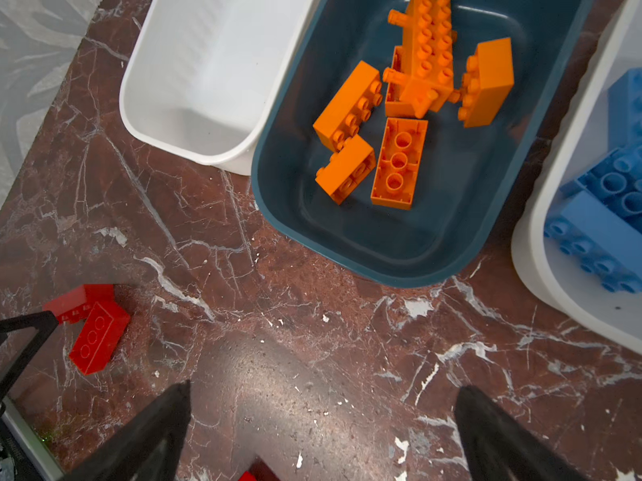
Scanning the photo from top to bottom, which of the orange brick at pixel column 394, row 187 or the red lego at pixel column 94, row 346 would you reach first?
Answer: The orange brick
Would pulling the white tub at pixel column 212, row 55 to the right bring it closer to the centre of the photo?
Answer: Yes
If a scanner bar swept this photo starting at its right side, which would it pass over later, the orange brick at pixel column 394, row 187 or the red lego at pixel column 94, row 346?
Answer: The red lego
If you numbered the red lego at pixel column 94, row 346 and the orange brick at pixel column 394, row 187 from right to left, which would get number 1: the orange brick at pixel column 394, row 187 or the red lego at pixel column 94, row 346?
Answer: The orange brick
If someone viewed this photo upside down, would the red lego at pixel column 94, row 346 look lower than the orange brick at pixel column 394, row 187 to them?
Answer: No
